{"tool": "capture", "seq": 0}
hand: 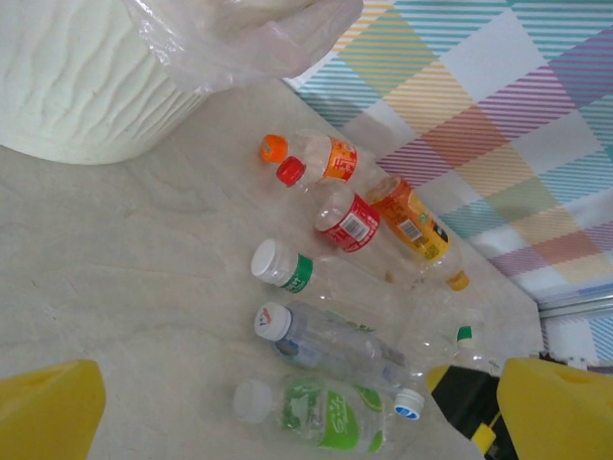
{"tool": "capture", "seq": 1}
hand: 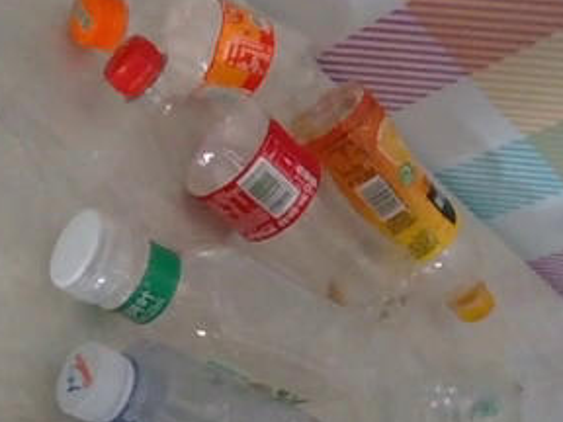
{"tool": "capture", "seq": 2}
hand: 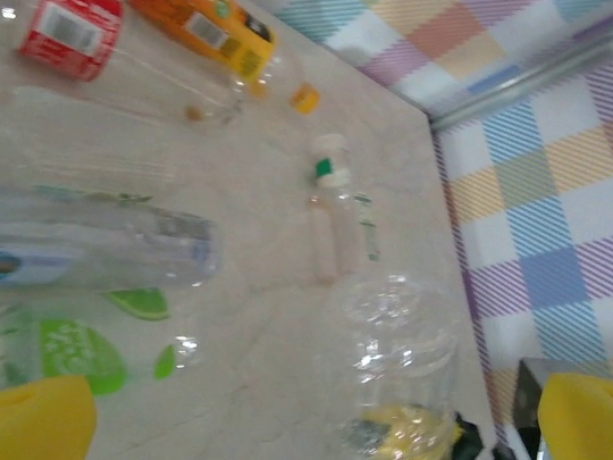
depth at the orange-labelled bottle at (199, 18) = 37.9 cm.
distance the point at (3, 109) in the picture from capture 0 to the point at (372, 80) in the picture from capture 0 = 41.0 cm.
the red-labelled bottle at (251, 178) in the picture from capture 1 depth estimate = 40.8 cm.
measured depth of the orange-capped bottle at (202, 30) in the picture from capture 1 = 42.1 cm.
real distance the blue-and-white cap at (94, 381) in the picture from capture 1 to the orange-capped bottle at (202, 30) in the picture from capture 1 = 20.8 cm.
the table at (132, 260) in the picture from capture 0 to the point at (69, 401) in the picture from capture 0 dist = 25.5 cm.
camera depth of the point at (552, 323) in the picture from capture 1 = 80.4 cm.
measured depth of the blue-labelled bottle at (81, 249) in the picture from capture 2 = 25.6 cm.
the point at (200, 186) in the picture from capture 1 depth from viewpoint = 41.9 cm.
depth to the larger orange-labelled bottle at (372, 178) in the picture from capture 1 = 52.0 cm.
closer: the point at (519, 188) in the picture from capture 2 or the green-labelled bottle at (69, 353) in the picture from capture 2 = The green-labelled bottle at (69, 353) in the picture from capture 2.
